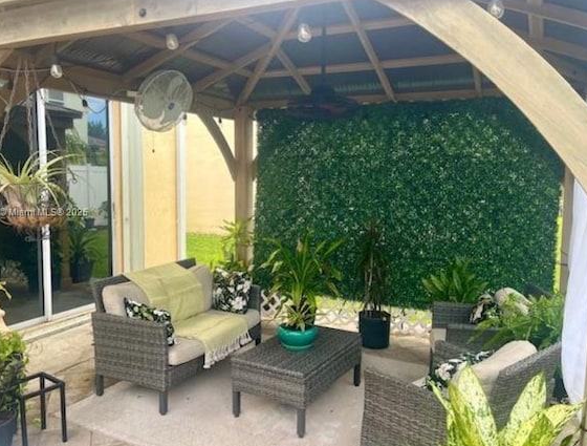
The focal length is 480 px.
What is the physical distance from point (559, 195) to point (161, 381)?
440 centimetres

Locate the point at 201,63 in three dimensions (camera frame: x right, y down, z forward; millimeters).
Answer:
(-965, -1675, 4957)

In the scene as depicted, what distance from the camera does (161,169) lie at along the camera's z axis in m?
7.38

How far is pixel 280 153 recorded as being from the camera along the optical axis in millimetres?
6125

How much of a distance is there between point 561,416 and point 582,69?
3.55 metres

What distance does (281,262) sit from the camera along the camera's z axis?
391 centimetres

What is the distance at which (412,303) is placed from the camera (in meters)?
5.62

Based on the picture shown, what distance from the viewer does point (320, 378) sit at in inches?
132

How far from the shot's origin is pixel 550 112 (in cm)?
178

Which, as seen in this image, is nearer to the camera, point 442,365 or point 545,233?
point 442,365

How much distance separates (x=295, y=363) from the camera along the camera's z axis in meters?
3.37

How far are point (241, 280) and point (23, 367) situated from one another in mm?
2069

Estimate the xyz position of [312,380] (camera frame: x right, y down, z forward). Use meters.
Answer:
(0.13, 1.07, 3.27)

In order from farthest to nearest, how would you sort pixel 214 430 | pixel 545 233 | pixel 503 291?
pixel 545 233
pixel 503 291
pixel 214 430

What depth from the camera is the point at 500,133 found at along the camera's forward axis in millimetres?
5155

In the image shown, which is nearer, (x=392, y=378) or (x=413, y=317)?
(x=392, y=378)

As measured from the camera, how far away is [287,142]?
608cm

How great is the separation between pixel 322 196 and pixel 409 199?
105cm

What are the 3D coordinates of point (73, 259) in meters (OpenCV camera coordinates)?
(-2.80, 0.47, 6.02)

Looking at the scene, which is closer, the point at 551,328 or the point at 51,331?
the point at 551,328

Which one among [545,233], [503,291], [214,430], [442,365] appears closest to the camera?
[442,365]

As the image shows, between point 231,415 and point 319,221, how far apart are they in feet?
9.65

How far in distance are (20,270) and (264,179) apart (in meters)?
3.08
